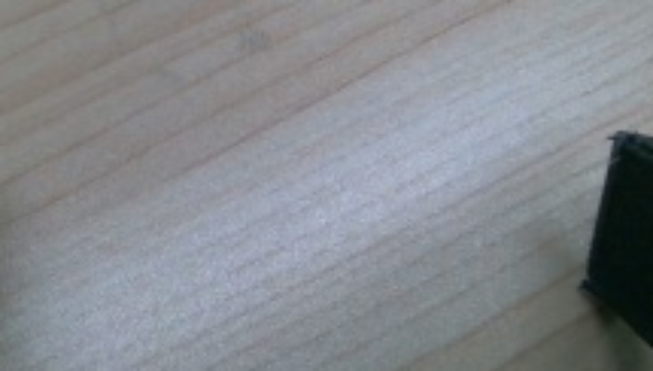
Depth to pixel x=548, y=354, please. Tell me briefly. It's 10.4 centimeters away.
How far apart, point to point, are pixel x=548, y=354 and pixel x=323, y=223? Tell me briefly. About 3.6 centimeters.
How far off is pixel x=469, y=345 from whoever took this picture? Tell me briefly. It's roughly 10.2 centimeters from the lens.
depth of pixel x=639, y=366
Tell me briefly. I'd estimate 10.5 centimeters.
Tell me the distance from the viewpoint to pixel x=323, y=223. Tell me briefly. It's about 10.5 centimeters away.
